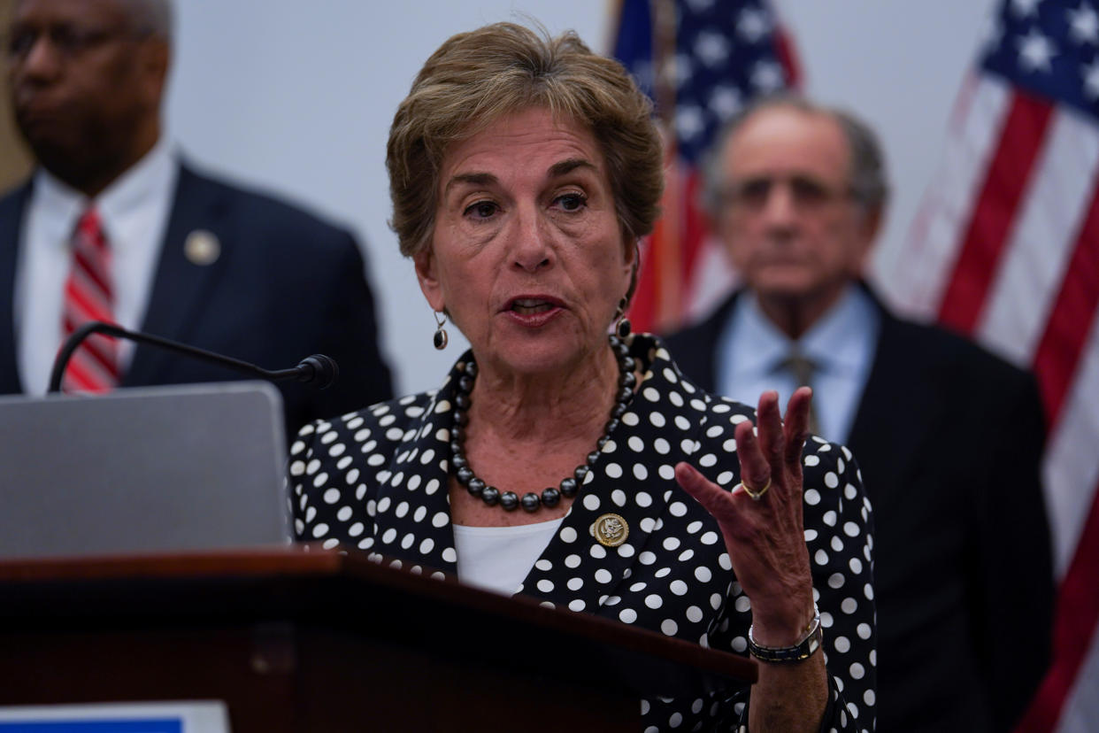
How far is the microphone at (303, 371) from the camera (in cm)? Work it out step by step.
Edges: (51, 370), (337, 364)
Real size across the view ~ 38.2 cm
Apparent size = sqrt((337 - 51)**2 + (370 - 364)**2) = 286 px
Focal length ~ 3060 px
Depth = focal length * real size / apparent size = 3060 * 38.2 / 286 = 408.7 cm
